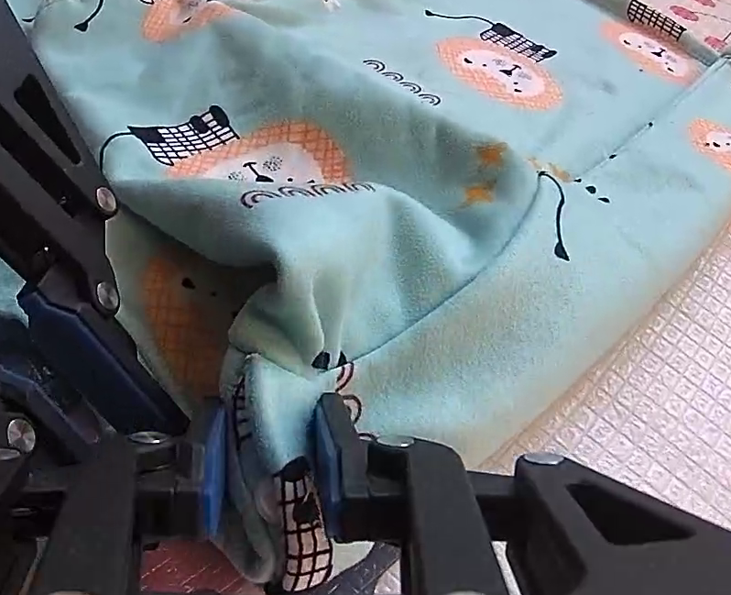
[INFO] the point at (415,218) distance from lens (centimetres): 20
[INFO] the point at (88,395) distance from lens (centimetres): 15
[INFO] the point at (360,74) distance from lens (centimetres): 26
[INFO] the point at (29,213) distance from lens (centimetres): 14
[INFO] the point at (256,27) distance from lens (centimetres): 27
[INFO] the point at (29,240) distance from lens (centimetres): 14
